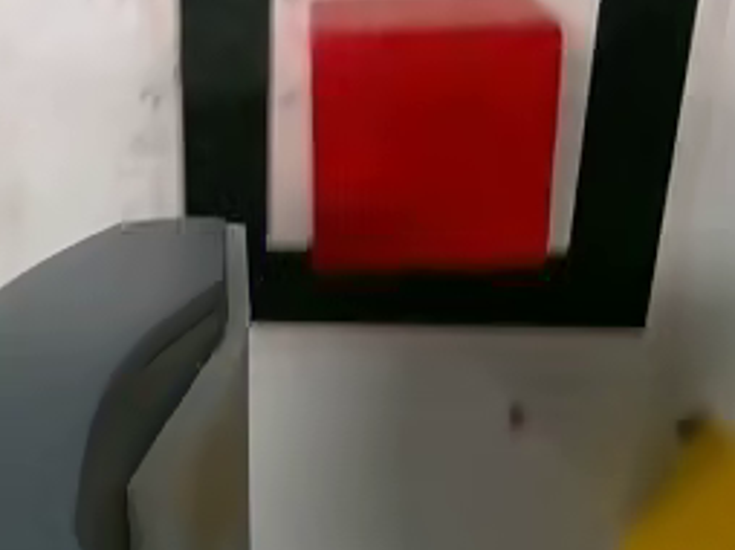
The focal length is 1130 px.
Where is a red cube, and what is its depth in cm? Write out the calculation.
Location: (435, 85)
Edges: (313, 131), (554, 131)
Span in pixels = 554 - 313 = 241 px
True span ~ 3.9 cm
Depth = focal length * true span / span in pixels = 1130 * 3.9 / 241 = 18.3 cm
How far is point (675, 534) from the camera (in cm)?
24.4
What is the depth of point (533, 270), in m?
0.231
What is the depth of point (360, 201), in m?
0.190
